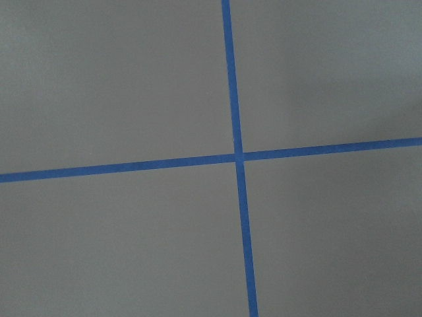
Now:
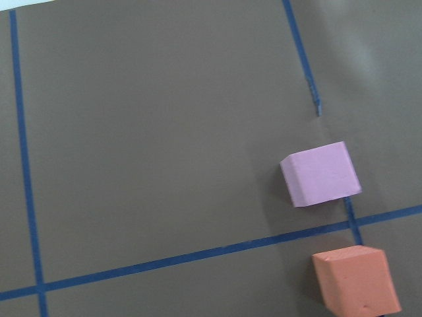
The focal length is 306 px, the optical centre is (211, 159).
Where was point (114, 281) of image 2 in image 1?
[316, 158]
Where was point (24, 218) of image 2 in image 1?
[222, 84]
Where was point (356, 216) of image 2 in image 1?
out of view
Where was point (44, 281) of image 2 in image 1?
[243, 150]
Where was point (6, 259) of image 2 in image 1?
[202, 124]
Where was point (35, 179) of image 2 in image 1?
[235, 44]
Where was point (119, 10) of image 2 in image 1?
out of view
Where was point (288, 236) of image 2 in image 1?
out of view
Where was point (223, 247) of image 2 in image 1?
out of view
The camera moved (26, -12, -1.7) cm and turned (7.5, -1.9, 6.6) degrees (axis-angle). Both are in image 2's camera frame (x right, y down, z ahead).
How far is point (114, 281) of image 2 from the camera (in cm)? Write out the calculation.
Same point in image 1: (316, 158)
Lens distortion: small
Without the rotation = (316, 158) rotated by (-7.5, 1.9, -6.6) degrees = (330, 185)
Shift in x = 330 − 114 = 216 px
Pixels from centre = 330 − 211 = 119 px
Depth = (focal length × move right − pixels from centre × move ahead) ÷ shift = (306 × 26 − 119 × (-1.7)) ÷ 216 = (7956 − (-202.3)) ÷ 216 = 8158.3 ÷ 216 = 37.8 cm
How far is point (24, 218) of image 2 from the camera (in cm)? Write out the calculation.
Same point in image 1: (222, 84)
Lens distortion: small
Without the rotation = (222, 84) rotated by (-7.5, 1.9, -6.6) degrees = (226, 124)
Shift in x = 226 − 24 = 202 px
Pixels from centre = 226 − 211 = 15 px
Depth = (focal length × move right − pixels from centre × move ahead) ÷ shift = (306 × 26 − 15 × (-1.7)) ÷ 202 = (7956 − (-25.5)) ÷ 202 = 7981.5 ÷ 202 = 39.5 cm
